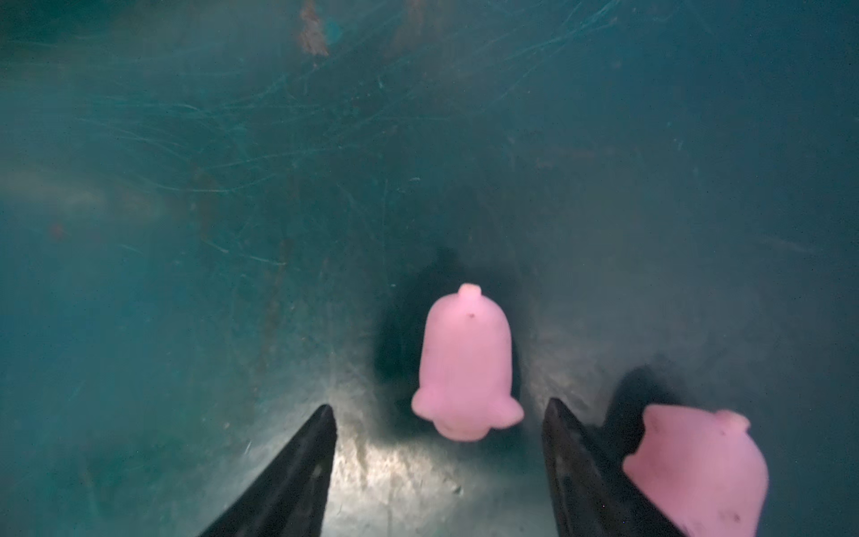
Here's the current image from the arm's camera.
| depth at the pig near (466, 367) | 0.09 meters |
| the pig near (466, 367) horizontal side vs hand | Right |
